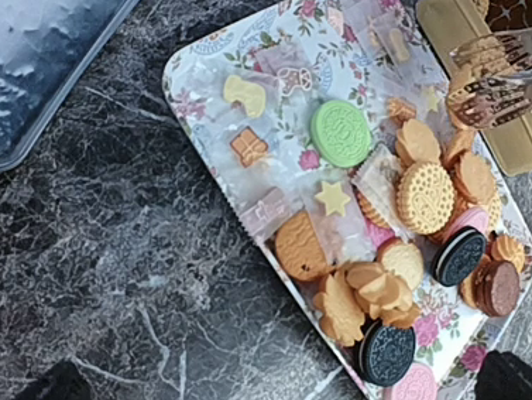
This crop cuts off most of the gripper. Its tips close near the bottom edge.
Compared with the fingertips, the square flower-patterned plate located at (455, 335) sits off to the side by 129 millimeters to the right.
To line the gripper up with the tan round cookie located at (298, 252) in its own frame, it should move 9 millimeters to the right and 81 millimeters down.
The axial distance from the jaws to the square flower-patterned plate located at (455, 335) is 170 millimeters.
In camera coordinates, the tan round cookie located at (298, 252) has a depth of 265 millimeters.
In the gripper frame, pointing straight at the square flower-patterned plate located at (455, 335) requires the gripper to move down.
